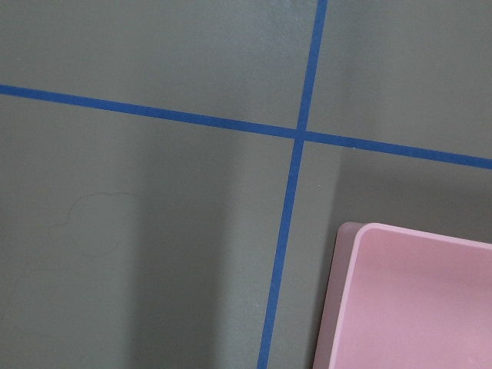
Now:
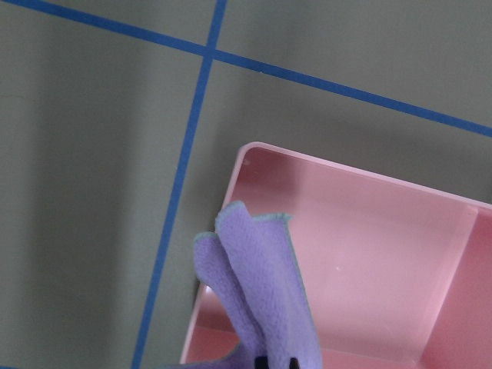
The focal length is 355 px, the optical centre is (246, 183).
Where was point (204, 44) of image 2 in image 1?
[295, 127]
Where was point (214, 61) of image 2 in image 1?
[305, 142]
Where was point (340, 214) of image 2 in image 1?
[463, 293]
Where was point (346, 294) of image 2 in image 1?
out of view
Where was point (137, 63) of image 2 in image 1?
[232, 152]
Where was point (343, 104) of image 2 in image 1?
[448, 171]
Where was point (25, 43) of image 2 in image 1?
[132, 145]
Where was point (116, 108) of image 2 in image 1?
[213, 196]
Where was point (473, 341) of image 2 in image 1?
out of view
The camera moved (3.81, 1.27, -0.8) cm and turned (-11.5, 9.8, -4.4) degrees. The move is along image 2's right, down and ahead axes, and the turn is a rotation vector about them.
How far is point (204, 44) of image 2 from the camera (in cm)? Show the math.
In image 1: (295, 127)
Lens distortion: small
Without the rotation = (295, 127) rotated by (11.5, -9.8, 4.4) degrees = (242, 53)
Shift in x = 242 - 204 = 38 px
Pixels from centre = 242 - 246 = -4 px
Depth = (focal length * move right - pixels from centre * move ahead) / shift = (355 * 3.81 - (-4) * (-0.8)) / 38 = (1352.55 - 3.2) / 38 = 1349.35 / 38 = 35.5 cm
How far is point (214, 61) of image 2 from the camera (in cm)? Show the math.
In image 1: (305, 142)
Lens distortion: small
Without the rotation = (305, 142) rotated by (11.5, -9.8, 4.4) degrees = (251, 71)
Shift in x = 251 - 214 = 37 px
Pixels from centre = 251 - 246 = 5 px
Depth = (focal length * move right - pixels from centre * move ahead) / shift = (355 * 3.81 - 5 * (-0.8)) / 37 = (1352.55 - (-4)) / 37 = 1356.55 / 37 = 36.7 cm
